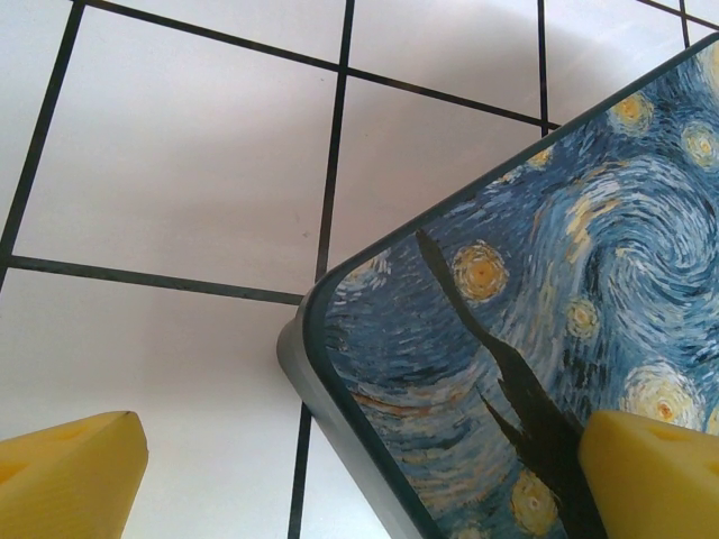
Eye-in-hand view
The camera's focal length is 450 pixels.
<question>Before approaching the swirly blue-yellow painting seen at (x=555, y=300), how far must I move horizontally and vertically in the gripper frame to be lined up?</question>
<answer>It's 43 mm to the right and 22 mm up.</answer>
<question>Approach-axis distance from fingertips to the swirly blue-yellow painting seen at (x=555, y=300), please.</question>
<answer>About 18 mm, forward only.</answer>
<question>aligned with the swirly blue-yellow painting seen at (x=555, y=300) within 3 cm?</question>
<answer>no</answer>
